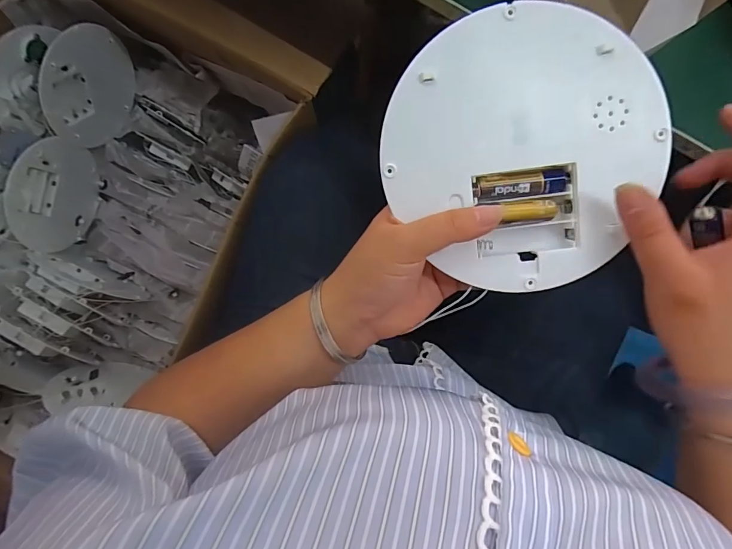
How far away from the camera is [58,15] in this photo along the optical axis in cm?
51.0

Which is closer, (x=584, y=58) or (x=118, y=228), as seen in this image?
(x=584, y=58)

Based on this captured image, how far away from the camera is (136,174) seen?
614 millimetres

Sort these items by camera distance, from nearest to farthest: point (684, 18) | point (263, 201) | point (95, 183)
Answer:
point (684, 18) < point (263, 201) < point (95, 183)

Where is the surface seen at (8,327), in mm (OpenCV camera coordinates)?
(-427, 63, 501)

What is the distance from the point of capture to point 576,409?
48.7cm

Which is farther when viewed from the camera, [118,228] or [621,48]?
[118,228]

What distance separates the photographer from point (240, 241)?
45.1 cm

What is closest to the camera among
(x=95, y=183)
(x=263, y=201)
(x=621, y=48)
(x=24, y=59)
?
(x=621, y=48)

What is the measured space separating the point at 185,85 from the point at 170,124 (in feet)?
0.211

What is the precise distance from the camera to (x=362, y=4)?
1.712 ft

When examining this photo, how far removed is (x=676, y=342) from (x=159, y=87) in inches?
26.49

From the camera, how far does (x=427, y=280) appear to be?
0.867 ft

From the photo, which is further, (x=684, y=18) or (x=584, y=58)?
(x=684, y=18)

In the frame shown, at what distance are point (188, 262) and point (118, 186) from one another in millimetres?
153

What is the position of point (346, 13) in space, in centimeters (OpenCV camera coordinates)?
(-2.4, -32.2, 51.6)

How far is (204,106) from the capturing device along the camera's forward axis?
23.74 inches

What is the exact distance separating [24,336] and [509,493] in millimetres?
587

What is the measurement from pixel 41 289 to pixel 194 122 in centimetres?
29.8

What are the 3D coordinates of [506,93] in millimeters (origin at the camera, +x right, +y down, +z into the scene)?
(77, -98, 228)

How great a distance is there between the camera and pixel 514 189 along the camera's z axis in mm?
238

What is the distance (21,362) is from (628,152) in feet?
2.221

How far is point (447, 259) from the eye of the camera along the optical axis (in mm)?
243
